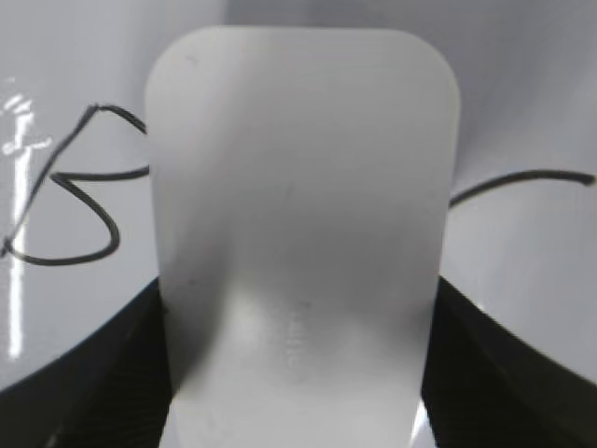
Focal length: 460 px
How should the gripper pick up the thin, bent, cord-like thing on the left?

Pinch it gently; it could snag

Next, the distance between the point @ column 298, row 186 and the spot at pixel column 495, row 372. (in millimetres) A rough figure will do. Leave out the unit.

49

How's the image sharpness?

Soft and blurry overall

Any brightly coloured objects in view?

No, everything's grey, white or dark

